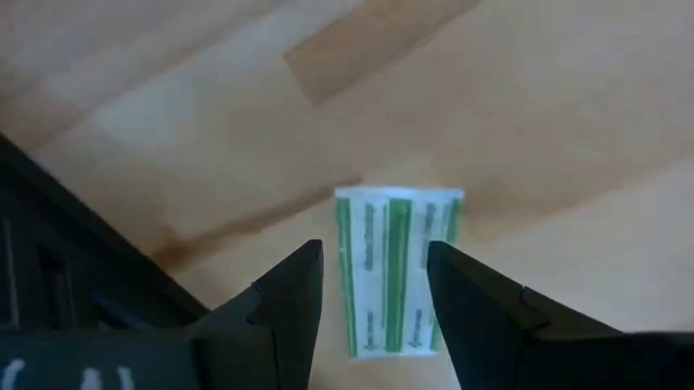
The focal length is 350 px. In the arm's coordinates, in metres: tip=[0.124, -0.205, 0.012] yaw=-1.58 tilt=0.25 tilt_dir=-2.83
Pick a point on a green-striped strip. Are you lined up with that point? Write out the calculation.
Green-striped strip: at (393, 260)
Going straight down, the gripper lands at: (373, 221)
Gap right in the picture: about 0.009 m
Gap up in the picture: about -0.019 m
Picture right, in the arm's axes = (cos(yaw), sin(yaw)) = (cos(-1.58), sin(-1.58)) = (-0.009, -1.000)
Picture up, in the arm's axes = (-sin(yaw), cos(yaw)) = (1.000, -0.009)
Move = gap right * picture right + gap up * picture up = 0.009 * (-0.009, -1.000) + (-0.019) * (1.000, -0.009) = (-0.019, -0.009) m
Target = tip + move = (0.124, -0.205) + (-0.019, -0.009) = (0.105, -0.214) m
Length of the move = sqrt((-0.019)^2 + (-0.009)^2) = 0.021 m
Lined up (within 0.02 m)? 0.021 >= 0.02, so no
